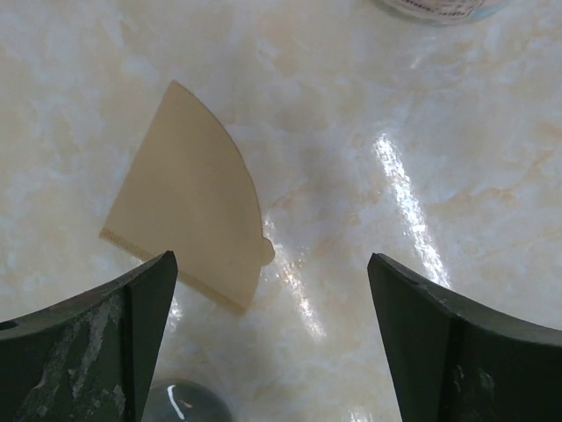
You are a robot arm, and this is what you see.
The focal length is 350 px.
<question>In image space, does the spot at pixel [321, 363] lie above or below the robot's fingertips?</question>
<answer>In the picture, the spot at pixel [321, 363] is below the robot's fingertips.</answer>
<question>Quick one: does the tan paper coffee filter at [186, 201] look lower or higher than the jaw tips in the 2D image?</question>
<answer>The tan paper coffee filter at [186, 201] is higher in the 2D image.</answer>
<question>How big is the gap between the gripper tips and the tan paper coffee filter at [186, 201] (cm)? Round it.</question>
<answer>10cm in a straight line.</answer>
